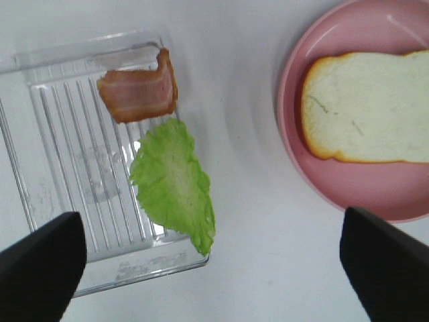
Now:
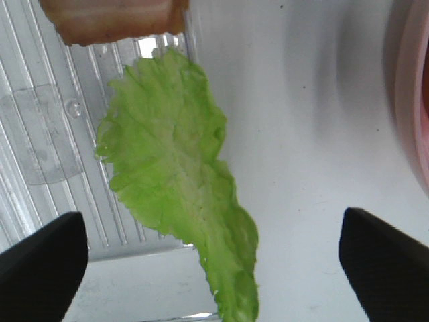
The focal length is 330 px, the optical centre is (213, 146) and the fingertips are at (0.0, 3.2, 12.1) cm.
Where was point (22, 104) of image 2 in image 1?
[89, 156]
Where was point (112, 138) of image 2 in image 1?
[138, 169]
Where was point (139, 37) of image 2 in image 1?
[152, 117]
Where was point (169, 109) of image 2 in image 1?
[169, 146]
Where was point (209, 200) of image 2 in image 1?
[193, 192]
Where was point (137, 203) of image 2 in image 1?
[151, 209]
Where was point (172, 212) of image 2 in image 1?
[173, 211]
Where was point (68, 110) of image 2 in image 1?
[114, 158]
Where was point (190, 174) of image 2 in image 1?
[181, 180]
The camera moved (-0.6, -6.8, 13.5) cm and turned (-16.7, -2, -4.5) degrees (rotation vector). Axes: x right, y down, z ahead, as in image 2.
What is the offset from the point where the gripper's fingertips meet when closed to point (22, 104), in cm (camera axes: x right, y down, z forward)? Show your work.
Same point in image 1: (89, 156)
Lens distortion: small
Corrected for the turn = (89, 156) rotated by (16.7, 2, 4.5) degrees = (101, 49)
Shift in x = 101 − 22 = 79 px
Pixels from centre = 101 − 213 = -112 px
Depth = (focal length × move right − pixels from centre × move ahead) ÷ shift = (330 × (-0.6) − (-112) × 13.5) ÷ 79 = (-198 − (-1512)) ÷ 79 = 1314 ÷ 79 = 16.6 cm
Right of the camera ≈ -9.5 cm
Down from the camera ≈ -2.0 cm
Offset = (right, down, depth) − fingertips = (-9.5, -2.0, 16.6) − (0.0, 3.2, 12.1) = (-9.5, -5.2, 4.5) cm
Would the fingertips close on that exact spot? no
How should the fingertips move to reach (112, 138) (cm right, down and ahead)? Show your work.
Same point in image 1: (138, 169)
Lens distortion: small
Corrected for the turn = (138, 169) rotated by (16.7, 2, 4.5) degrees = (151, 66)
Shift in y = 66 − 138 = -72 px
Pixels from centre = 66 − 146 = -80 px
Depth = (focal length × move down − pixels from centre × move ahead) ÷ shift = (330 × (-6.8) − (-80) × 13.5) ÷ (-72) = (-2244 − (-1080)) ÷ (-72) = -1164 ÷ (-72) = 16.2 cm
Right of the camera = (x − centre x) × depth ÷ focal length = (112 − 213) × 16.2 ÷ 330 = -5.0 cm
Down from the camera = (y − centre y) × depth ÷ focal length = (138 − 146) × 16.2 ÷ 330 = -0.4 cm
Offset = (right, down, depth) − fingertips = (-5.0, -0.4, 16.2) − (0.0, 3.2, 12.1) = (-5.0, -3.6, 4.1) cm
Would the fingertips close on that exact spot? no
